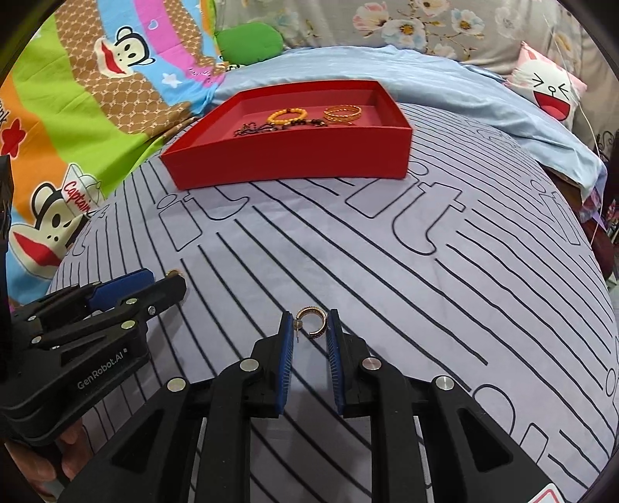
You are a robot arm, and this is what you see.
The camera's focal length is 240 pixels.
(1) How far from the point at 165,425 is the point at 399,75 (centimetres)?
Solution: Best guess: 64.0 centimetres.
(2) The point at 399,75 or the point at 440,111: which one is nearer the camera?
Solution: The closer one is the point at 440,111.
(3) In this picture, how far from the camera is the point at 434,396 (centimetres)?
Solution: Close to 6.0 centimetres.
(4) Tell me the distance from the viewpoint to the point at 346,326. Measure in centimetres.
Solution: About 12.7 centimetres.
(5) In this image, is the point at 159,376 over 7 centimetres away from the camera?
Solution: Yes.
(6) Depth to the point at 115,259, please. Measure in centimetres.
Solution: I'd estimate 18.3 centimetres.
